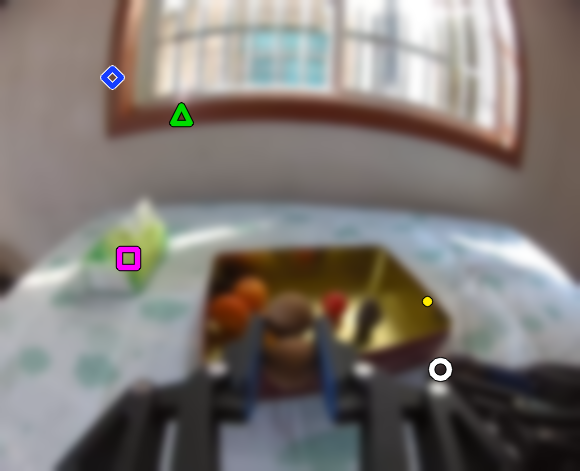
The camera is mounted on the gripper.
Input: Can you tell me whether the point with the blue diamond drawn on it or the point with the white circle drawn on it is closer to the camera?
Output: The point with the white circle drawn on it
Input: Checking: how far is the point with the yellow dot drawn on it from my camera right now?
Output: ~24.4cm
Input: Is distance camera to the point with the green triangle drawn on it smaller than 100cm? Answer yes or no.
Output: Yes
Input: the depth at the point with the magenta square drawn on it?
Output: ~28.5cm
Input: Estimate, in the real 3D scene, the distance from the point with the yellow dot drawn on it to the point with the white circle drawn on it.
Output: ~15.5cm
